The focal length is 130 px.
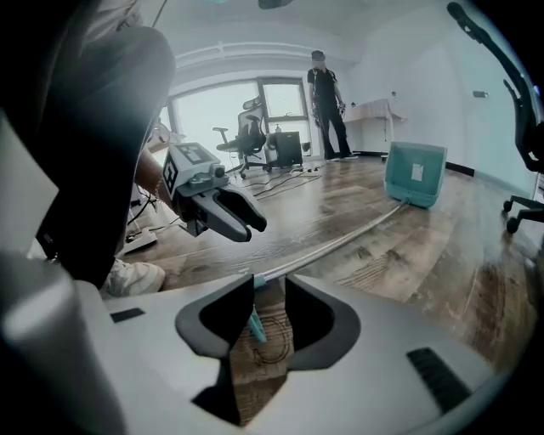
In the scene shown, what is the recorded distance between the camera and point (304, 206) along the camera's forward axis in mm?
496

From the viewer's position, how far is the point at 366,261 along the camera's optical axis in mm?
210

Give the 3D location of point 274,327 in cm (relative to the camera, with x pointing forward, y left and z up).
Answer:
(14.3, -0.6, -15.9)

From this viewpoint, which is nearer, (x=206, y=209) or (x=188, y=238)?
(x=206, y=209)

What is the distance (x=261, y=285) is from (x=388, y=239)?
31.2cm

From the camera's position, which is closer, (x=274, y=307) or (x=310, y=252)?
(x=274, y=307)

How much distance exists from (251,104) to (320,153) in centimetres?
163.8

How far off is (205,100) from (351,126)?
315.7 cm

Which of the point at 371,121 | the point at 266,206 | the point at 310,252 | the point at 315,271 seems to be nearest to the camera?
the point at 315,271

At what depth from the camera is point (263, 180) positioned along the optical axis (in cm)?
112.8

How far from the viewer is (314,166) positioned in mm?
1521

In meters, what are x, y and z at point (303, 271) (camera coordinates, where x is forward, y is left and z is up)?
(0.226, -0.062, -0.110)

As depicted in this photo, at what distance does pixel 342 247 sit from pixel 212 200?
0.275 metres

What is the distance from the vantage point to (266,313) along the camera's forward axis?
6.53 inches

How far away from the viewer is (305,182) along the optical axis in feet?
2.757

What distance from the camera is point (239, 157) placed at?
1671mm

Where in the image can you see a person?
(326, 93)

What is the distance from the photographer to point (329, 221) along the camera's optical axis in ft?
1.196
